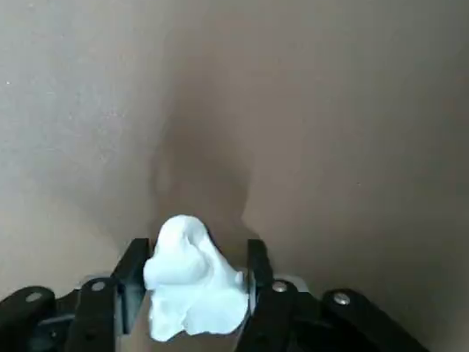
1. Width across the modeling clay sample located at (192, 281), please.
about 4.0 cm
